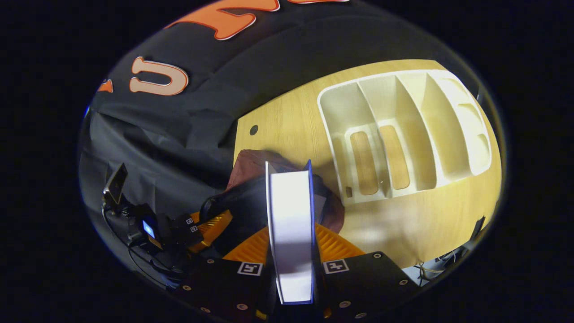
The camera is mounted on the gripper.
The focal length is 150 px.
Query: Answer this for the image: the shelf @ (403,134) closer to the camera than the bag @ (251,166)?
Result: Yes.
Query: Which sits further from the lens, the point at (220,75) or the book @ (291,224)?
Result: The point at (220,75).
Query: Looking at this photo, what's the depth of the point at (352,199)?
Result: 31.3 cm.
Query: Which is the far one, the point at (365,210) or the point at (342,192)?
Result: The point at (365,210).
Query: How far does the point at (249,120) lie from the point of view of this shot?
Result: 67.3 cm.
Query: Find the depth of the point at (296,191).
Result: 11.7 cm.
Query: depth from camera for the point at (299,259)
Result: 10.0 cm.
